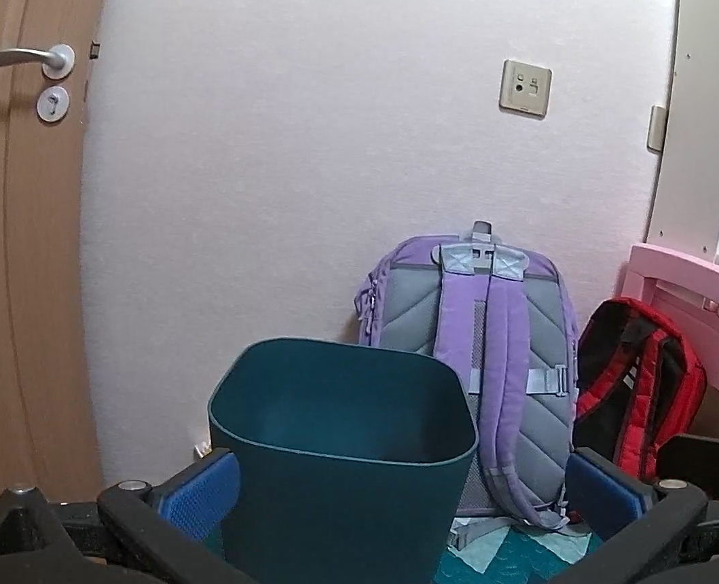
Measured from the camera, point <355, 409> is 56.7 centimetres away.
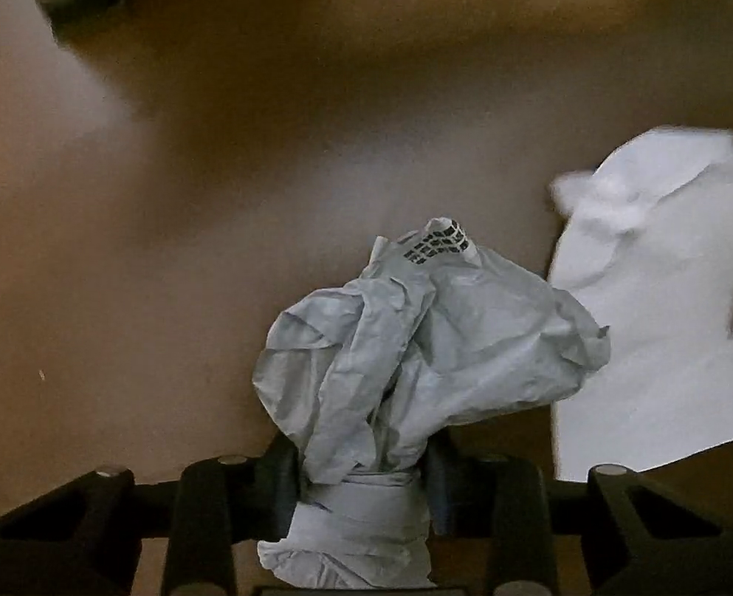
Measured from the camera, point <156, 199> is 20.4 centimetres away.
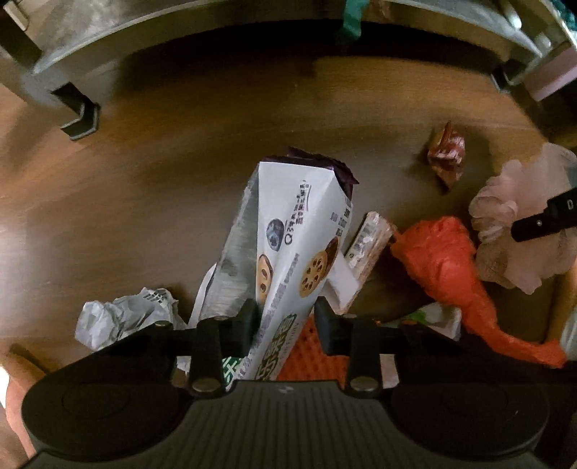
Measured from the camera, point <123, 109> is 20.5 centimetres away.
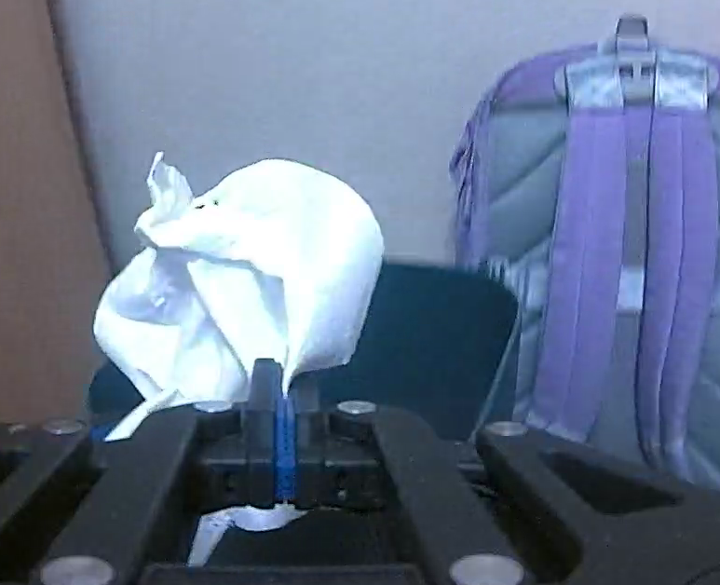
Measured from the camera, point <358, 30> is 67.6 centimetres away.
